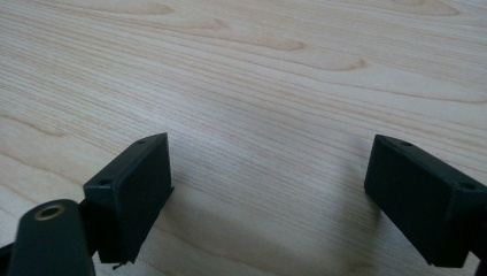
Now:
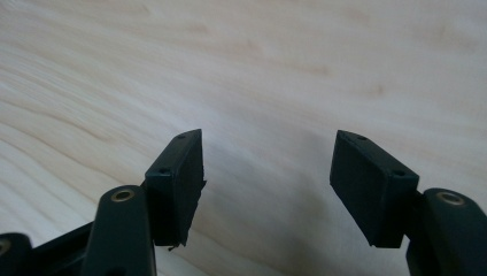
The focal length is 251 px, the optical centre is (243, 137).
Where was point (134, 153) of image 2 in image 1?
[90, 148]
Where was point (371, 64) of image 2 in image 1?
[352, 40]
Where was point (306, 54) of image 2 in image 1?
[282, 33]
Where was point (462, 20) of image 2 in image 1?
out of view
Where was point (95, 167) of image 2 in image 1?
[44, 166]
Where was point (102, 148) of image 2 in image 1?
[53, 145]
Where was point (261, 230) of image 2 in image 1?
[238, 226]
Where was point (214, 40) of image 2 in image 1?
[181, 23]
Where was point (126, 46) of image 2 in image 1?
[83, 32]
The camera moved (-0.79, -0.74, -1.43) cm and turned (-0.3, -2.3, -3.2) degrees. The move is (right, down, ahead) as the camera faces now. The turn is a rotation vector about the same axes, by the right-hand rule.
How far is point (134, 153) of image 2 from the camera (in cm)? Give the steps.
Same point in image 1: (90, 148)
Lens distortion: small
Without the rotation = (90, 148) rotated by (0.3, 2.3, 3.2) degrees = (103, 138)
Shift in x = 103 − 134 = -31 px
Pixels from centre = 103 − 243 = -140 px
Depth = (focal length × move right − pixels from centre × move ahead) ÷ shift = (251 × (-0.79) − (-140) × (-1.43)) ÷ (-31) = (-198.29 − 200.2) ÷ (-31) = -398.49 ÷ (-31) = 12.9 cm
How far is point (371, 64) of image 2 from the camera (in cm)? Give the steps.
Same point in image 1: (352, 40)
Lens distortion: small
Without the rotation = (352, 40) rotated by (0.3, 2.3, 3.2) degrees = (370, 43)
Shift in y = 43 − 64 = -21 px
Pixels from centre = 43 − 137 = -94 px
Depth = (focal length × move down − pixels from centre × move ahead) ÷ shift = (251 × (-0.74) − (-94) × (-1.43)) ÷ (-21) = (-185.74 − 134.42) ÷ (-21) = -320.16 ÷ (-21) = 15.2 cm
